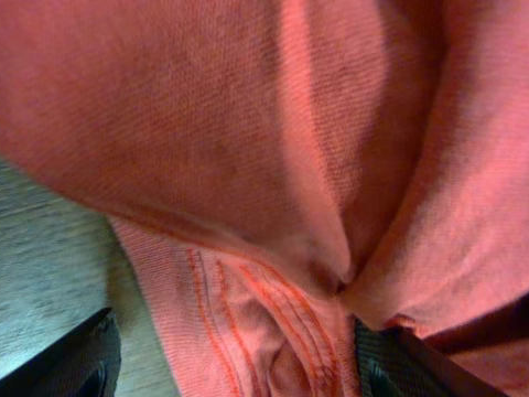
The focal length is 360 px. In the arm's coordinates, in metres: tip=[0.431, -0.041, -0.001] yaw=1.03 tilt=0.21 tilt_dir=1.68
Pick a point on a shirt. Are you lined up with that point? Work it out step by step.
Shirt: pixel (328, 165)
Spot straight below the gripper: (234, 318)
Error right in the picture ≈ 0.022 m
Error up in the picture ≈ 0.043 m
Picture right, in the arm's axes = (cos(yaw), sin(yaw)) = (cos(1.03), sin(1.03)) = (0.515, 0.857)
Picture up, in the arm's axes = (-sin(yaw), cos(yaw)) = (-0.857, 0.515)
Move = error right · picture right + error up · picture up = 0.022 · (0.515, 0.857) + 0.043 · (-0.857, 0.515) = (-0.026, 0.041) m
Target = tip + move = (0.431, -0.041) + (-0.026, 0.041) = (0.405, 0.000) m
Distance to move = √((-0.026)² + 0.041²) = 0.049 m
Lined up (within 0.02 m)? 0.049 ≥ 0.02, so no
